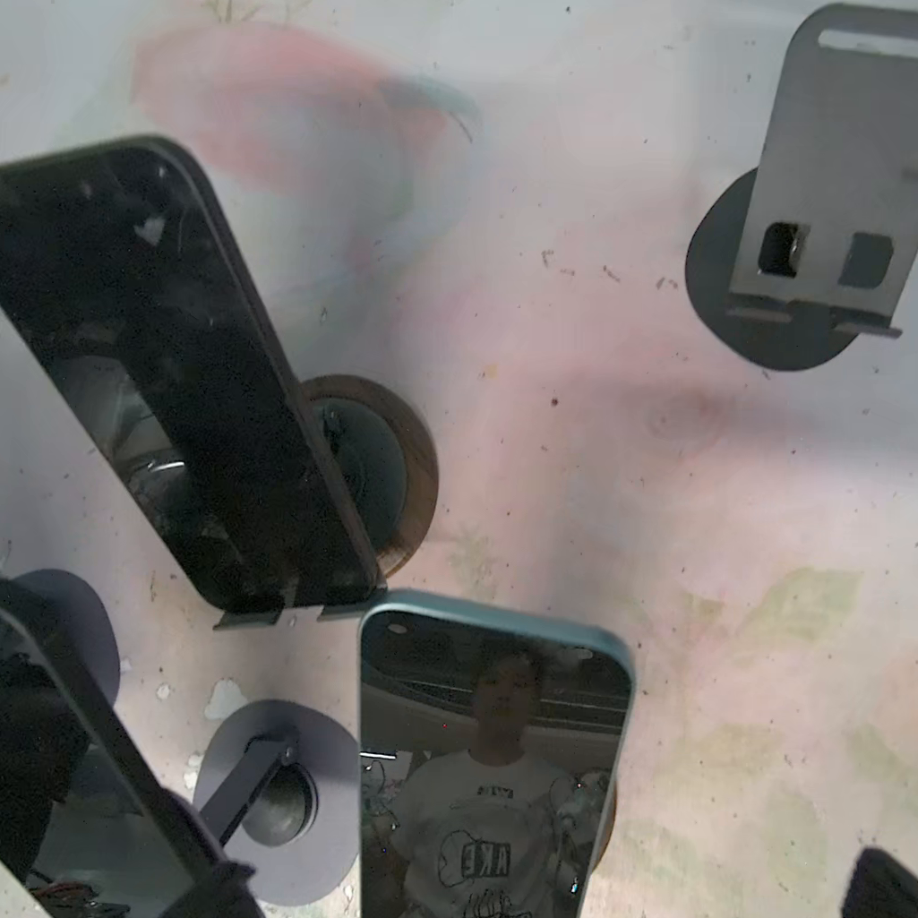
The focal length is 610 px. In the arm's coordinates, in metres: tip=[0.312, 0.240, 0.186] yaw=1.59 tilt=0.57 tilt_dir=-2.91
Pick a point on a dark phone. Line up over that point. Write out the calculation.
Dark phone: at (94, 237)
Spot straight below the gripper: (567, 769)
Gap right in the picture ~ -0.119 m
Gap up in the picture ~ 0.127 m
Picture right, in the arm's axes = (cos(yaw), sin(yaw)) = (cos(1.59), sin(1.59)) = (-0.019, 1.000)
Picture up, in the arm's axes = (-sin(yaw), cos(yaw)) = (-1.000, -0.019)
Move = gap right * picture right + gap up * picture up = -0.119 * (-0.019, 1.000) + 0.127 * (-1.000, -0.019) = (-0.125, -0.121) m
Goal = tip + move = (0.312, 0.240) + (-0.125, -0.121) = (0.187, 0.119) m
Distance to move = sqrt((-0.125)**2 + (-0.121)**2) = 0.174 m
Lined up before moving (within 0.02 m)? 0.174 >= 0.02, so no
